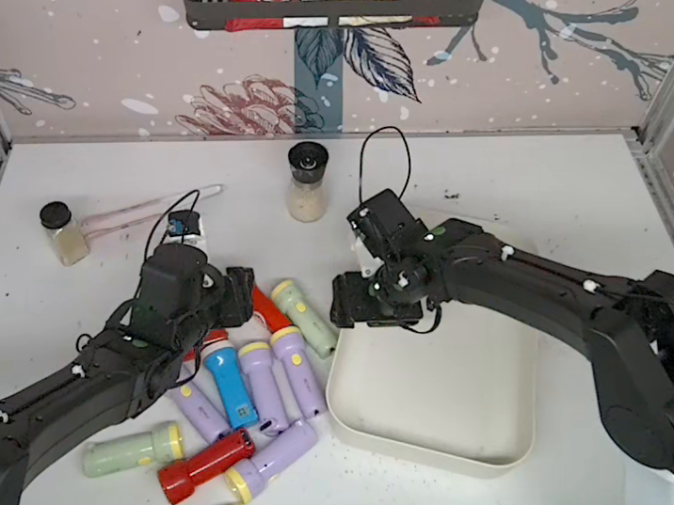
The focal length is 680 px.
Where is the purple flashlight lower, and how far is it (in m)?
(273, 456), 0.839 m
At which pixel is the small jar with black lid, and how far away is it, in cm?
(70, 240), 101.9 cm
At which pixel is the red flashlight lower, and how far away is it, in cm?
(178, 481), 81.7 cm
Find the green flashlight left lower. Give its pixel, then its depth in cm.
(165, 441), 84.7 cm
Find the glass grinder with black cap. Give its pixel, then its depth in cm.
(306, 160), 104.9 cm
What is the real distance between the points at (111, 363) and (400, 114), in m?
0.79
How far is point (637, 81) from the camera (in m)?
1.20
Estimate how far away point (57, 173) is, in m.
1.22
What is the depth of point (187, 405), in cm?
88.5
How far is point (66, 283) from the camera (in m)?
1.05
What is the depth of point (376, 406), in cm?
91.1
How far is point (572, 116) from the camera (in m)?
1.25
